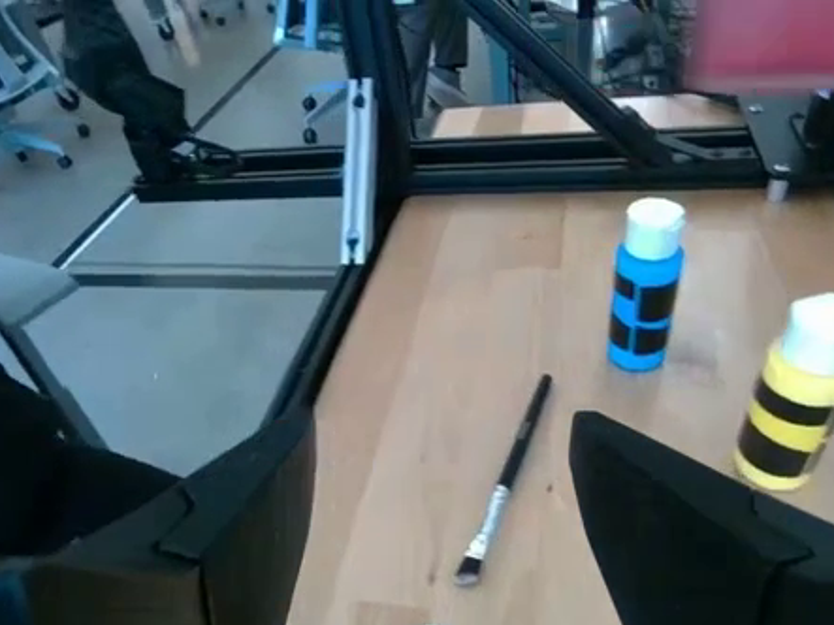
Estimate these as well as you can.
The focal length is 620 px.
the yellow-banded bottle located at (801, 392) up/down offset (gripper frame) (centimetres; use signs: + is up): -5.4
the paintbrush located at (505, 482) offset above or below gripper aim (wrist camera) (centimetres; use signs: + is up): -12.5
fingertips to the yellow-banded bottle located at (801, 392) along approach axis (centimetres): 12.8
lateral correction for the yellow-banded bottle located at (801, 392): right
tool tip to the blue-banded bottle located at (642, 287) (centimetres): 24.7
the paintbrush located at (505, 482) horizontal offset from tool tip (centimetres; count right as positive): 4.6
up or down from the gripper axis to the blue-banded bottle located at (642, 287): down
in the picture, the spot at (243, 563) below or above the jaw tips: below
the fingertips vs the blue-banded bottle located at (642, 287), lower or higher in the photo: lower
